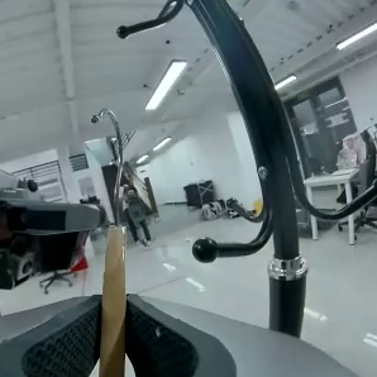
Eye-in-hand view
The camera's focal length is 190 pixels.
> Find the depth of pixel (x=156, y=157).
553 centimetres
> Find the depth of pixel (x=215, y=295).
174 centimetres
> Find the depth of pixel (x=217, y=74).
334 centimetres
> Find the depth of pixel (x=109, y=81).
251 centimetres
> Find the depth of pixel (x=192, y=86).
334 centimetres
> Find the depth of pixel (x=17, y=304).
157 centimetres
